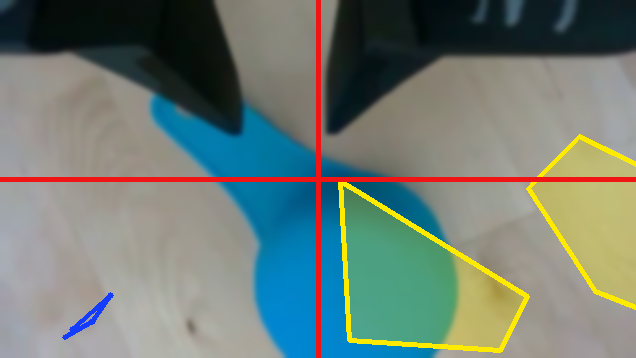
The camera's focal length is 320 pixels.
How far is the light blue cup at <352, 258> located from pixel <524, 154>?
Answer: Approximately 8 cm.
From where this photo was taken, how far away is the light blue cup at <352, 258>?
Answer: Approximately 9 cm.
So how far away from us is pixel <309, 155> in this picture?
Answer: Approximately 13 cm.
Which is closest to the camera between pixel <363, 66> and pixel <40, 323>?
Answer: Pixel <363, 66>.
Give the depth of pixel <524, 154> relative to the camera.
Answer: Approximately 12 cm.
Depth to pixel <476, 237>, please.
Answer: Approximately 12 cm.
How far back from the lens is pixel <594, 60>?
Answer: Approximately 11 cm.
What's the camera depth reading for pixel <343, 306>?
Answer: Approximately 9 cm.
